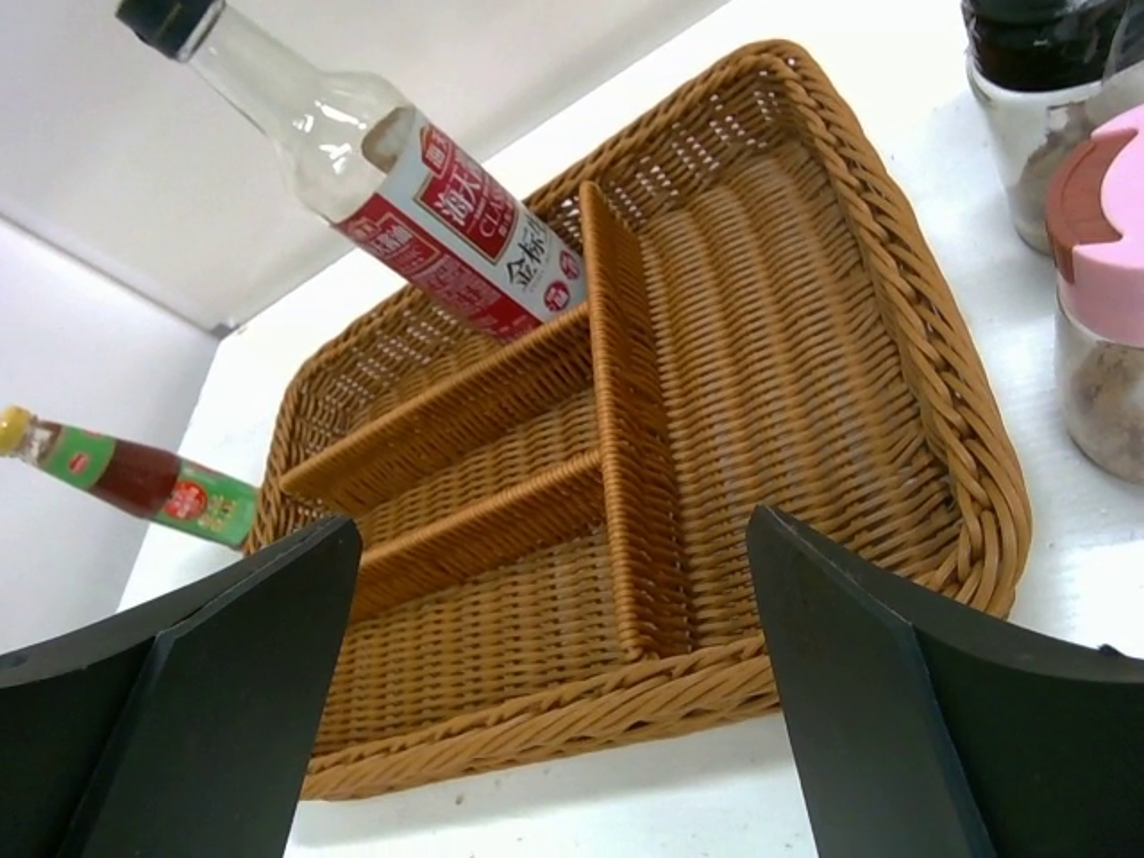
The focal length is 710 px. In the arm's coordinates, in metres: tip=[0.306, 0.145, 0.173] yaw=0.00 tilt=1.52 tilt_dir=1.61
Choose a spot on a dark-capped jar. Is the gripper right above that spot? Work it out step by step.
Dark-capped jar: pixel (1037, 108)
Going straight down, the gripper lands at: (823, 681)
Offset right in the picture ≈ 0.125 m
Offset up in the picture ≈ 0.125 m
Picture right, in the arm's axes = (cos(yaw), sin(yaw)) = (cos(0.00), sin(0.00)) = (1.000, 0.000)
Picture up, in the arm's axes = (-sin(yaw), cos(yaw)) = (0.000, 1.000)
Move = offset right × picture right + offset up × picture up = 0.125 × (1.000, 0.000) + 0.125 × (0.000, 1.000) = (0.125, 0.125) m
New position = tip + move = (0.306, 0.145) + (0.125, 0.125) = (0.431, 0.270) m
Length of the move = √(0.125² + 0.125²) = 0.177 m
Lined up (within 0.02 m)? 0.177 ≥ 0.02, so no
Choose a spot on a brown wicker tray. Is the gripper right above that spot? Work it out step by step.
Brown wicker tray: pixel (715, 689)
Going straight down, the gripper lands at: (823, 681)
Offset right in the picture ≈ -0.014 m
Offset up in the picture ≈ -0.011 m
Picture right, in the arm's axes = (cos(yaw), sin(yaw)) = (cos(0.00), sin(0.00)) = (1.000, 0.000)
Picture up, in the arm's axes = (-sin(yaw), cos(yaw)) = (0.000, 1.000)
Move = offset right × picture right + offset up × picture up = -0.014 × (1.000, 0.000) + (-0.011) × (0.000, 1.000) = (-0.014, -0.011) m
New position = tip + move = (0.306, 0.145) + (-0.014, -0.011) = (0.292, 0.134) m
Length of the move = √((-0.014)² + (-0.011)²) = 0.018 m
Lined up (within 0.02 m)? 0.018 < 0.02, so yes
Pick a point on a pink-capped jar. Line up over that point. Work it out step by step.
Pink-capped jar: pixel (1100, 304)
Going straight down, the gripper lands at: (823, 681)
Offset right in the picture ≈ 0.111 m
Offset up in the picture ≈ 0.047 m
Picture right, in the arm's axes = (cos(yaw), sin(yaw)) = (cos(0.00), sin(0.00)) = (1.000, 0.000)
Picture up, in the arm's axes = (-sin(yaw), cos(yaw)) = (0.000, 1.000)
Move = offset right × picture right + offset up × picture up = 0.111 × (1.000, 0.000) + 0.047 × (0.000, 1.000) = (0.111, 0.047) m
New position = tip + move = (0.306, 0.145) + (0.111, 0.047) = (0.417, 0.192) m
Length of the move = √(0.111² + 0.047²) = 0.121 m
Already lined up (within 0.02 m)? 0.121 ≥ 0.02, so no
